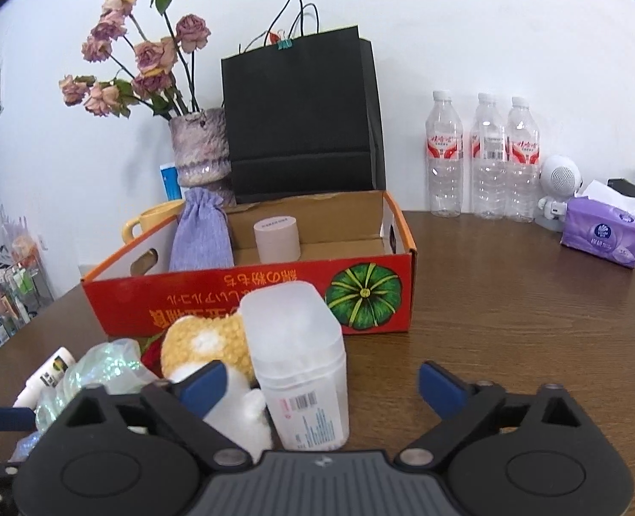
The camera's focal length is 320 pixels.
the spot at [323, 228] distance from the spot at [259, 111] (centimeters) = 23.1
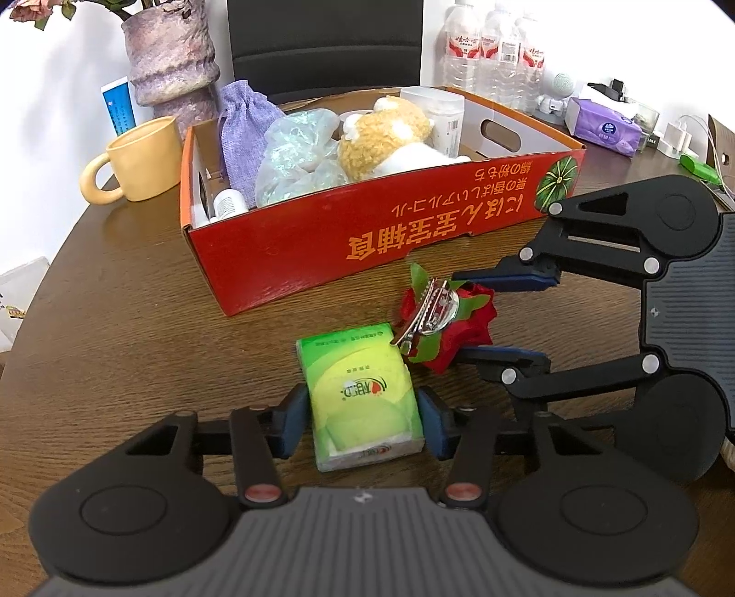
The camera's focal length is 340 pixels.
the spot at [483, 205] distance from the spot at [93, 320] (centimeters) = 31.6
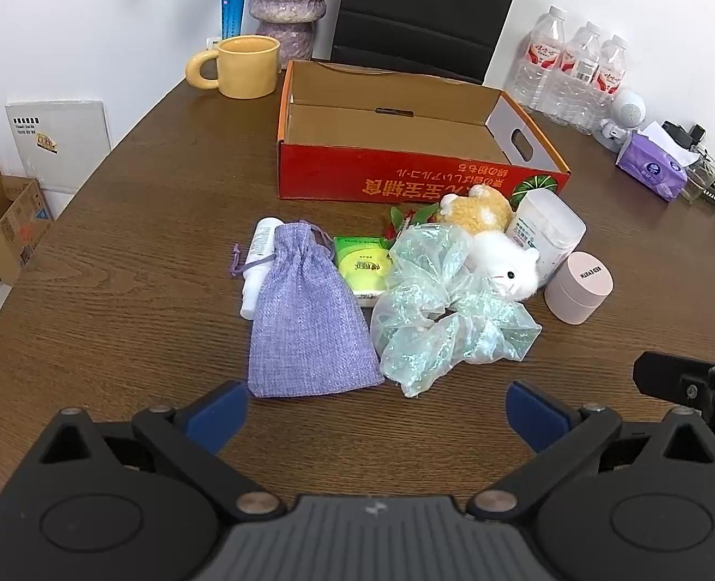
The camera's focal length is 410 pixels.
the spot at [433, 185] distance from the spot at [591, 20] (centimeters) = 55.1
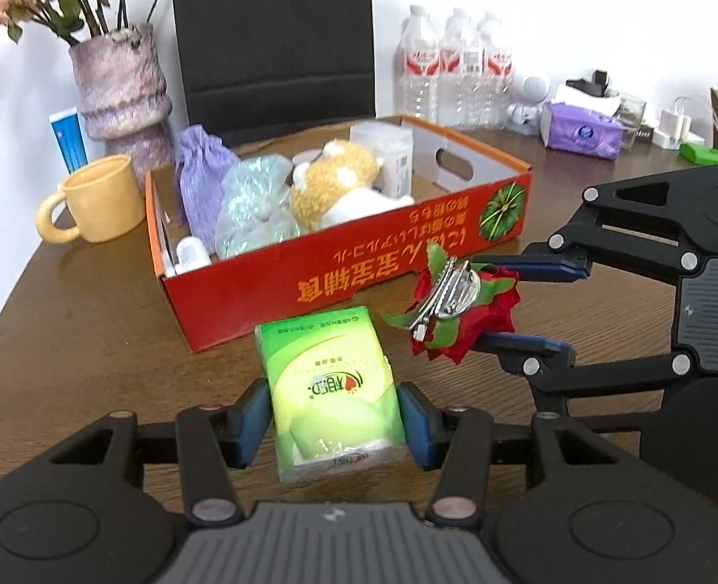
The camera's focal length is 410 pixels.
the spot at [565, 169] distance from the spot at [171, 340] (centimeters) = 57.2
